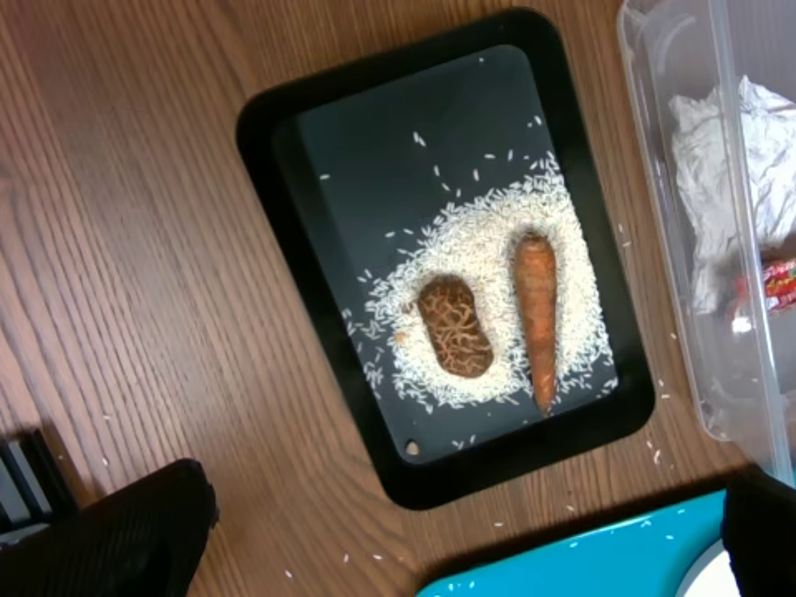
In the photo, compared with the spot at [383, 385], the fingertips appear lower.
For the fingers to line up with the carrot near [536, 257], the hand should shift 4.1 centimetres right.
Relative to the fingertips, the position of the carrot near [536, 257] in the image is higher.
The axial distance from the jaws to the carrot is 24.0 centimetres.
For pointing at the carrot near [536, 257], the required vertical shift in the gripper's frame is down.
